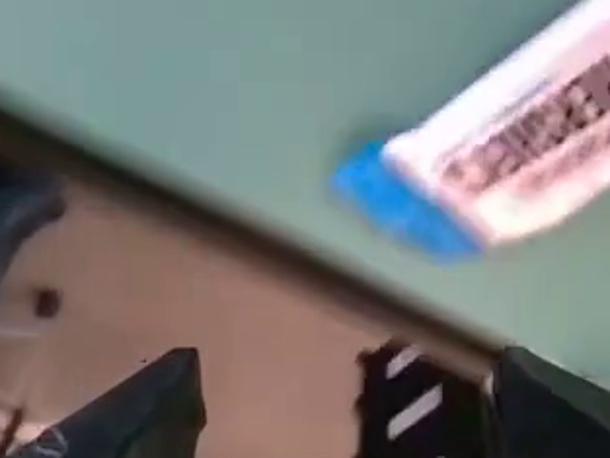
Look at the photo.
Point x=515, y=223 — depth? 15.5 centimeters.
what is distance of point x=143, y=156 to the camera 15.7 centimeters.
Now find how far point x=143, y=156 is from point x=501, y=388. 10.1 centimeters.
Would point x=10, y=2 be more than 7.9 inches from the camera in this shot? No.
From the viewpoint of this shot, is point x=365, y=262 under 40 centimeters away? Yes.
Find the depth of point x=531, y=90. 13.2 centimeters.
